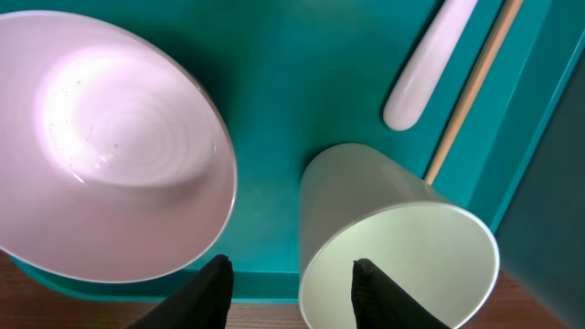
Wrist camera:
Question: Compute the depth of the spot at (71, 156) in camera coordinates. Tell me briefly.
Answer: Somewhere near 6.3 inches.

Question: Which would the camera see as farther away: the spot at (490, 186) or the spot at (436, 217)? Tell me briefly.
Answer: The spot at (490, 186) is the more distant one.

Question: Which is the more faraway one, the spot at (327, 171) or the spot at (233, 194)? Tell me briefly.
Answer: The spot at (327, 171) sits farther back.

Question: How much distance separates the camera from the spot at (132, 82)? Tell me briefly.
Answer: It's about 5.9 inches away.

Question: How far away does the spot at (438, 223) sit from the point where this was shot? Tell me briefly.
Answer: It's roughly 5.6 inches from the lens.

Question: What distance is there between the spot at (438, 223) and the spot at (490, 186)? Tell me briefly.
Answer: Just about 3.1 inches.

